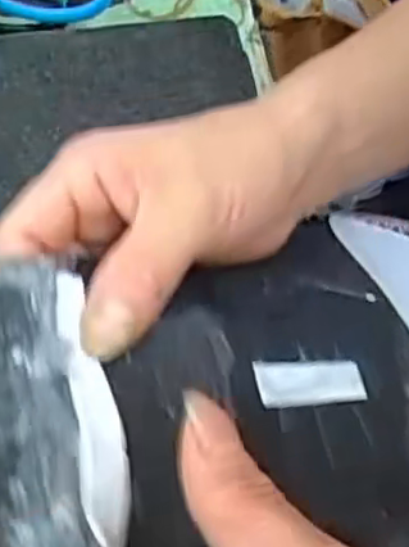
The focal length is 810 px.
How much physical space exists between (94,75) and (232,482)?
294mm

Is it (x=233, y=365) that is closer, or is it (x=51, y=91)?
(x=233, y=365)

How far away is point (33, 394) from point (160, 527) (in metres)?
0.046

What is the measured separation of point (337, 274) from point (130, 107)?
0.543 ft

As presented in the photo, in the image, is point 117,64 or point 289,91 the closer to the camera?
point 289,91

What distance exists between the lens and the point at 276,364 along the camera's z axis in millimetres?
264

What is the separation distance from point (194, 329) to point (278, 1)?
434 millimetres

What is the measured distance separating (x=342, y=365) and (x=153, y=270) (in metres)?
0.082

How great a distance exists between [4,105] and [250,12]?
0.557 feet

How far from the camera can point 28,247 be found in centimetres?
23.7

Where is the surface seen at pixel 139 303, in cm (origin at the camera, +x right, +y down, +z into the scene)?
(-1.8, 0.8, 23.2)

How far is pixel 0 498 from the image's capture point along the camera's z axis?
201 mm

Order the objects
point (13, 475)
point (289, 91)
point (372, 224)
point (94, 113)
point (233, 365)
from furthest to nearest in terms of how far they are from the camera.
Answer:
point (94, 113) > point (372, 224) > point (289, 91) > point (233, 365) > point (13, 475)

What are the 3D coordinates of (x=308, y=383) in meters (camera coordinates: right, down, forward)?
(0.034, 0.035, 0.266)

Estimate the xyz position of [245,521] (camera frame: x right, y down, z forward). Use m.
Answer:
(0.009, 0.052, 0.178)

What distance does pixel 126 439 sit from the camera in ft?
0.705

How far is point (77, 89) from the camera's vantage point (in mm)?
423

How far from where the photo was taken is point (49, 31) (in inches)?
17.55

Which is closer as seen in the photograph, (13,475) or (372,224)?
(13,475)

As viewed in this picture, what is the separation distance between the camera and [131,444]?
0.712ft

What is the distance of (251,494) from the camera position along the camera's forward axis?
182 mm

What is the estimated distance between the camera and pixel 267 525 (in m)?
0.177

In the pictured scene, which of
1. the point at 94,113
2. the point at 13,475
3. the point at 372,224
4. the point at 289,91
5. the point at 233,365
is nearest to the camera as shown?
the point at 13,475
